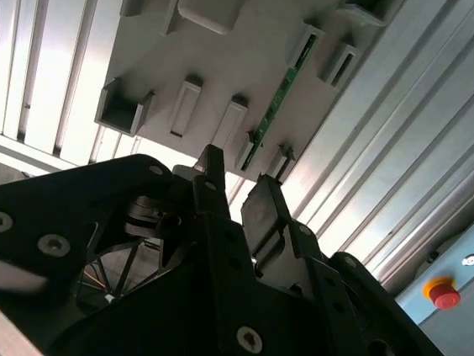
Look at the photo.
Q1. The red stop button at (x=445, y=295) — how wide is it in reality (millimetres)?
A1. The estimated width of the red stop button at (x=445, y=295) is 27 mm.

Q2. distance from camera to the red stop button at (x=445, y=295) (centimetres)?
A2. The camera is separated from the red stop button at (x=445, y=295) by 37.1 cm.

